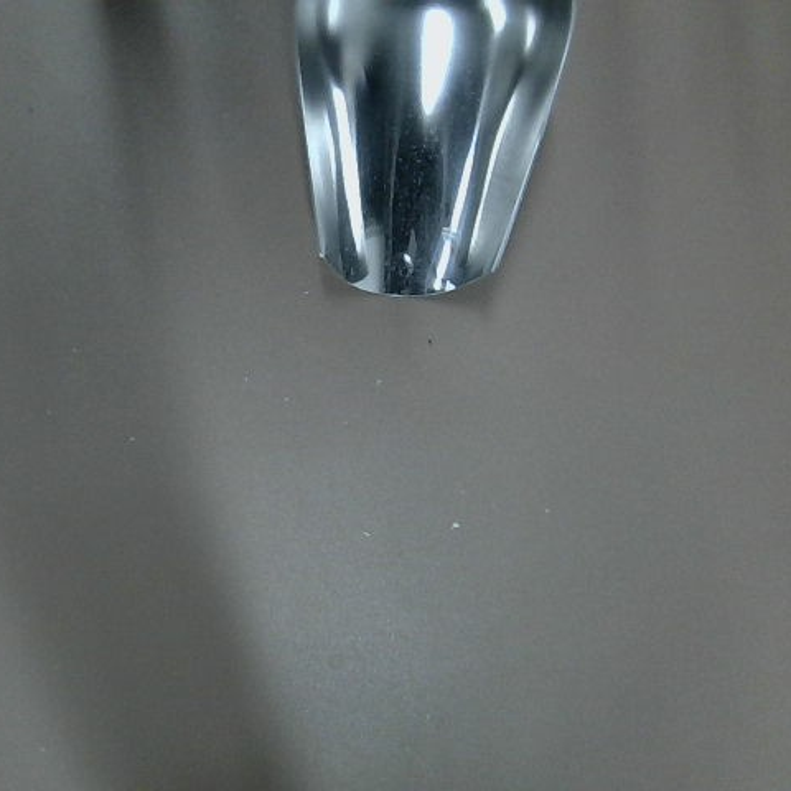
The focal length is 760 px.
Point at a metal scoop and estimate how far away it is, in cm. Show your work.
Location: (429, 98)
Opposite edges: (308, 147), (538, 147)
Apparent size = 538 − 308 = 230 px
True size ≈ 8.6 cm
Depth = focal length × true size ÷ apparent size = 760 × 8.6 ÷ 230 = 28.4 cm
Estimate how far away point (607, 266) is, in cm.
31.4
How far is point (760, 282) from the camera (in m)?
0.315
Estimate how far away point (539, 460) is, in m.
0.323
